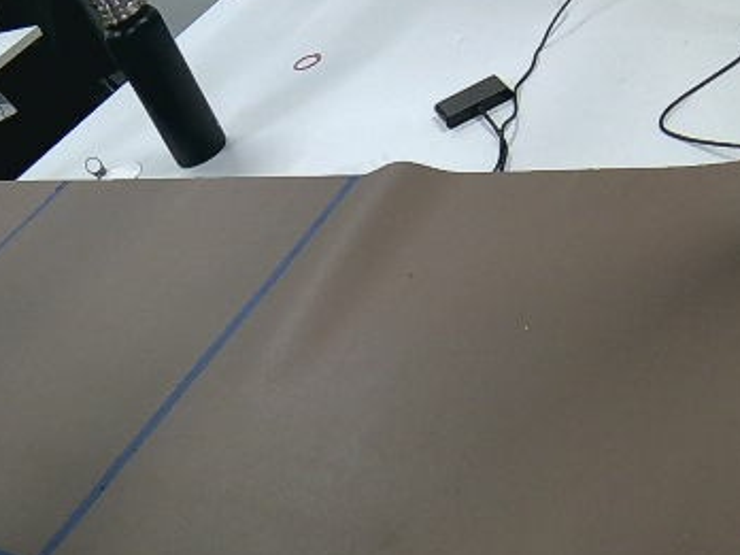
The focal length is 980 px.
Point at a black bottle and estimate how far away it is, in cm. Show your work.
Location: (141, 43)
Endpoints: (133, 82), (181, 55)
Size in the image = √((181 - 133)² + (82 - 55)²) = 55 px
Physical size ≈ 6.5 cm
Distance = focal length · physical size / size in the image = 980 · 6.5 / 55 = 115.8 cm
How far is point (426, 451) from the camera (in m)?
0.538
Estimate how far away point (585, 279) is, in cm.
58.9
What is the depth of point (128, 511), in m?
0.606
